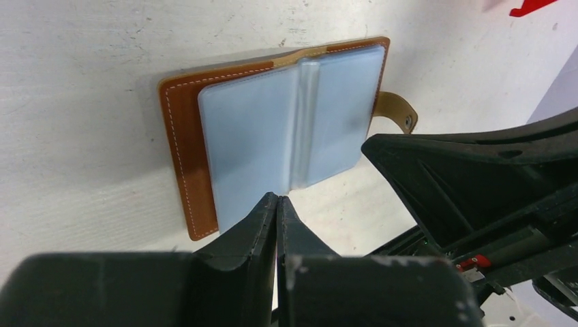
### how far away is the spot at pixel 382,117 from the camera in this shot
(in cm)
25.5 cm

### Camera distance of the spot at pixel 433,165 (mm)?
169 mm

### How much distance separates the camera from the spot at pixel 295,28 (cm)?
15.7 cm

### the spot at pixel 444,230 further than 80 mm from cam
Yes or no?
Yes

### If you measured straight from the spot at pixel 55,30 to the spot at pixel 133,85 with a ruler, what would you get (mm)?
31 mm

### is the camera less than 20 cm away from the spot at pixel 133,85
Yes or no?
Yes

